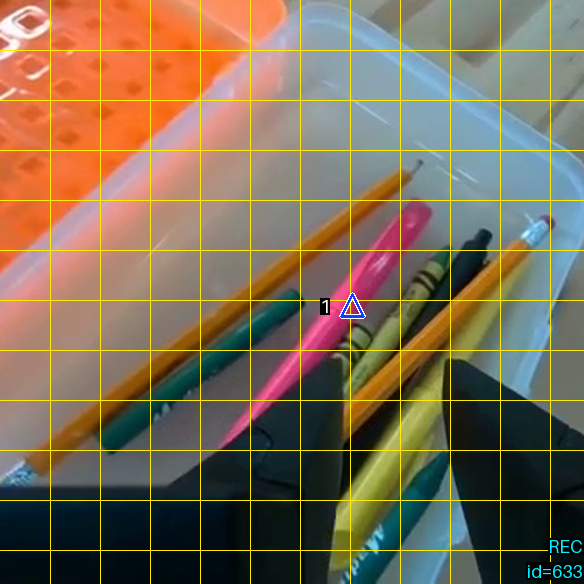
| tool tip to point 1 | 7.2 centimeters |
